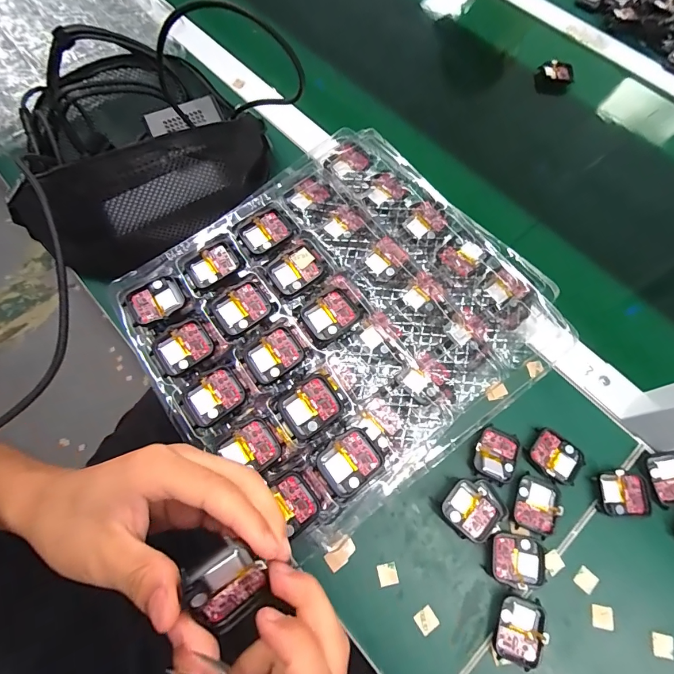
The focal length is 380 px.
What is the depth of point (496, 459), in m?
0.34
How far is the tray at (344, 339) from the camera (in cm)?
32.0
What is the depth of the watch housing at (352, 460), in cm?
27.9
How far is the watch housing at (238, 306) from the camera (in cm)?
31.8
